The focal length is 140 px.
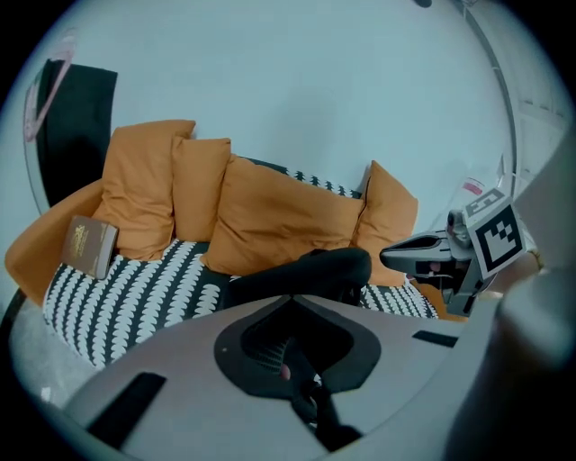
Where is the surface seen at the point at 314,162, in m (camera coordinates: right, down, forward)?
(0.106, -0.273, 0.515)

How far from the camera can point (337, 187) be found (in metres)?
0.550

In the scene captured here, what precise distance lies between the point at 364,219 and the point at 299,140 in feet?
1.331

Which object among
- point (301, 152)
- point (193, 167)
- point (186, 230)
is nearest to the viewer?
point (193, 167)

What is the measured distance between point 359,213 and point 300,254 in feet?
1.033

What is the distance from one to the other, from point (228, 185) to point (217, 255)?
0.209 metres

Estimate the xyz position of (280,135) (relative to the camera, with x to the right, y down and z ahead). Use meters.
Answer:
(-0.030, -0.351, 0.448)

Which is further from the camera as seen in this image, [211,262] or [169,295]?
[211,262]

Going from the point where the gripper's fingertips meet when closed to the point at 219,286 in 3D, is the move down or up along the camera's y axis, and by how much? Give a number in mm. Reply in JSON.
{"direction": "down", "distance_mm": 99}

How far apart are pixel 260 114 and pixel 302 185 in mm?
314

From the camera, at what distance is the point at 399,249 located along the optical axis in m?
0.158

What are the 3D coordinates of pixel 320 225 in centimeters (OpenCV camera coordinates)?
(10.3, -1.2, 42.3)

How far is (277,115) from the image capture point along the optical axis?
0.407 meters

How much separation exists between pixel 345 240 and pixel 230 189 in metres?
0.426

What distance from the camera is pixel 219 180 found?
0.373 metres

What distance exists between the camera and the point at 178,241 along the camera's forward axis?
393 mm

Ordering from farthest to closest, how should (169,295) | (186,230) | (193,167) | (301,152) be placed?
(301,152), (186,230), (193,167), (169,295)

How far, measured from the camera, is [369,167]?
536mm

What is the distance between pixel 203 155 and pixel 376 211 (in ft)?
2.091

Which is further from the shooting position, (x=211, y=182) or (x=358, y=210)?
(x=358, y=210)

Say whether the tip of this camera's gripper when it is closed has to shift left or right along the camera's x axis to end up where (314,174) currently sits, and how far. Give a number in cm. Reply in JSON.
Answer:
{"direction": "right", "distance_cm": 10.2}

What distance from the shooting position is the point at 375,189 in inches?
19.20

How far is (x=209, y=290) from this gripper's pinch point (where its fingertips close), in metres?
0.302

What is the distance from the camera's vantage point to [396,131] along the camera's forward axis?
443mm

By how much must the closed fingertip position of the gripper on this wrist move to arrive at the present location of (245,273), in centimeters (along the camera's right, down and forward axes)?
(-12.9, 7.0, 25.0)

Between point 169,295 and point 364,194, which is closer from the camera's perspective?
point 169,295

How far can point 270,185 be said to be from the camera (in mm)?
379
